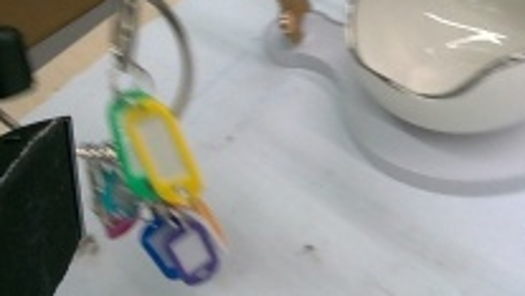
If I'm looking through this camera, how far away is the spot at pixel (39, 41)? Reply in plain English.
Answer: The spot at pixel (39, 41) sits about 184.4cm away.
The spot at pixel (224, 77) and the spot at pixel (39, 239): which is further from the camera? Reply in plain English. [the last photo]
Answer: The more distant is the spot at pixel (224, 77).
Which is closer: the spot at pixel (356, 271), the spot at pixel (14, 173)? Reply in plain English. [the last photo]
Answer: The spot at pixel (14, 173) is nearer.
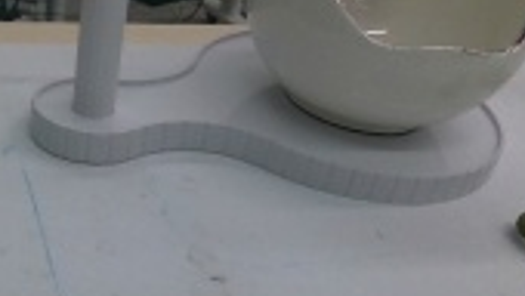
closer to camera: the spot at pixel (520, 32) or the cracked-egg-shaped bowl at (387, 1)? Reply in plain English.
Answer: It's the spot at pixel (520, 32).
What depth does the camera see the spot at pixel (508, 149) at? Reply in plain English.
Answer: 40.2cm from the camera.
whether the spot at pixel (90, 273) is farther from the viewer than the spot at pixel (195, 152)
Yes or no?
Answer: No.
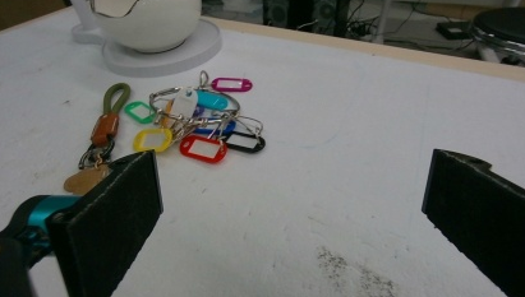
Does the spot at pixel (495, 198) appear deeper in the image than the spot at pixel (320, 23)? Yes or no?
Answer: No.
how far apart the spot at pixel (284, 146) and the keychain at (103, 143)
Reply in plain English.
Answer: The distance is about 16.7cm.
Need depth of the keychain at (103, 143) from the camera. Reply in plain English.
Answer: Roughly 25.4cm from the viewpoint.
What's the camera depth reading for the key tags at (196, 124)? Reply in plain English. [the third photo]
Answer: Roughly 24.8cm.
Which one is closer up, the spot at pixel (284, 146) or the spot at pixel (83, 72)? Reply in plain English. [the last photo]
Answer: The nearer one is the spot at pixel (284, 146).
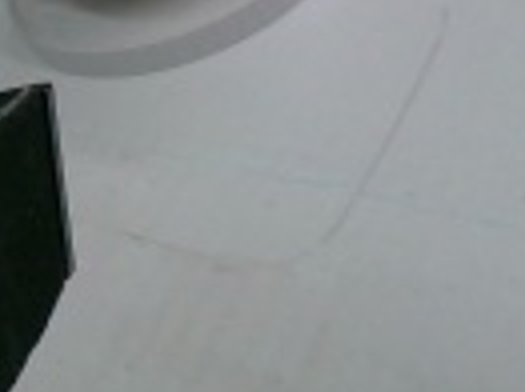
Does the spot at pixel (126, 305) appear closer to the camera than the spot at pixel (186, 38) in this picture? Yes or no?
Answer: Yes.
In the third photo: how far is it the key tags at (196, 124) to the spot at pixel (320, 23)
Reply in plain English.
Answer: Straight line: 158.8cm.
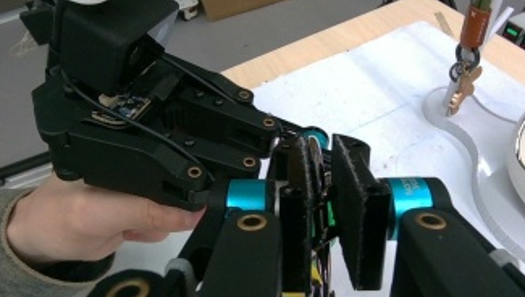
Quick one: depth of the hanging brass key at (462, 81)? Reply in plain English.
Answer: Somewhere near 33.0cm.
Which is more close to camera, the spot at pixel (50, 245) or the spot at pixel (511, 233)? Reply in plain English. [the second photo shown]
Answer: The spot at pixel (50, 245).
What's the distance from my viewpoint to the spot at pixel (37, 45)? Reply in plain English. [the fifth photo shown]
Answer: I'd say 198.1cm.
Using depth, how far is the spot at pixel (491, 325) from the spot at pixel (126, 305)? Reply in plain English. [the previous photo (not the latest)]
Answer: The distance is about 11.9cm.
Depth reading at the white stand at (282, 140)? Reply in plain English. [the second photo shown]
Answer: Its depth is about 32.5cm.
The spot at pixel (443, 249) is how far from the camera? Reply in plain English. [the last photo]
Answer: Around 5.9cm.
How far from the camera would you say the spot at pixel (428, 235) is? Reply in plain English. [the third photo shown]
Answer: Estimated at 18.6cm.
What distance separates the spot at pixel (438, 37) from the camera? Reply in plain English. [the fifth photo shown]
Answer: Estimated at 48.1cm.
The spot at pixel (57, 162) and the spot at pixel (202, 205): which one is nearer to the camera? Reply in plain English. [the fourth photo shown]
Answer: Going with the spot at pixel (57, 162).
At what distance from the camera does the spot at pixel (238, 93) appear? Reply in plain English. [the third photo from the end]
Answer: The camera is 31.5cm from the spot at pixel (238, 93).
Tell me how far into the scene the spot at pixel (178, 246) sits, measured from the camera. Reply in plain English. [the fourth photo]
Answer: 30.5cm, roughly.
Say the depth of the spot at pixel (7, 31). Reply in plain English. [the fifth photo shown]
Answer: 218.7cm or so.
